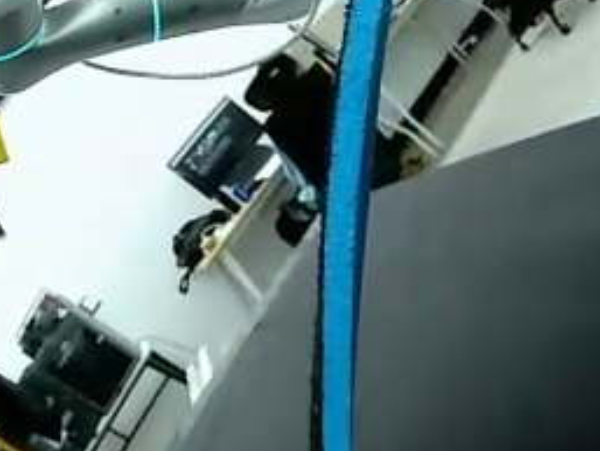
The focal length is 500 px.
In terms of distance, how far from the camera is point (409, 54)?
3.729 m

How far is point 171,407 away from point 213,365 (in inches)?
24.34

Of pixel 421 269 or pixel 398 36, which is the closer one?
pixel 421 269

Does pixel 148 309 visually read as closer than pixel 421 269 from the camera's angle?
No

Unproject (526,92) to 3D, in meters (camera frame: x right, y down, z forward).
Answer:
(1.227, -0.764, 2.456)

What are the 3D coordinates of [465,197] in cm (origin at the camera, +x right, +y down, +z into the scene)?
(17.5, -3.2, 50.4)

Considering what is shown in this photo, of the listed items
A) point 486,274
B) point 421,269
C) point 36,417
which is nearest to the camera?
point 486,274

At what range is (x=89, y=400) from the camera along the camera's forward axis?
237.9 cm

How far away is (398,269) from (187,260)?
251.6 centimetres

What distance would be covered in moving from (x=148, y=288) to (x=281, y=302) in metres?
2.325

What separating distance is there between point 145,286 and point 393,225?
257.5 centimetres

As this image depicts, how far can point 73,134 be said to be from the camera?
113.70 inches

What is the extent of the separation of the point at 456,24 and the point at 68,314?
3675 mm

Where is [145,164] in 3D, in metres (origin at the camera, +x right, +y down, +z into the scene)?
(-0.977, -0.396, 3.018)

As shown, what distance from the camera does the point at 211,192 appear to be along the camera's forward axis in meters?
3.036

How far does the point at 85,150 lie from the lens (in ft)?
9.516

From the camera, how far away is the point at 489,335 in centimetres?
32.3

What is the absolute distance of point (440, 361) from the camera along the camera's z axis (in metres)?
0.353

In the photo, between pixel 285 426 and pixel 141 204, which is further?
pixel 141 204

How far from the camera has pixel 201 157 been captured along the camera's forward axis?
304.3 cm

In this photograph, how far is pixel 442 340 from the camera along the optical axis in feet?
1.214

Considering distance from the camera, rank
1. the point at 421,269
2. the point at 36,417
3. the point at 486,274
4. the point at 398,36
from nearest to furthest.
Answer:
the point at 486,274 < the point at 421,269 < the point at 36,417 < the point at 398,36

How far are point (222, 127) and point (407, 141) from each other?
4.006 feet
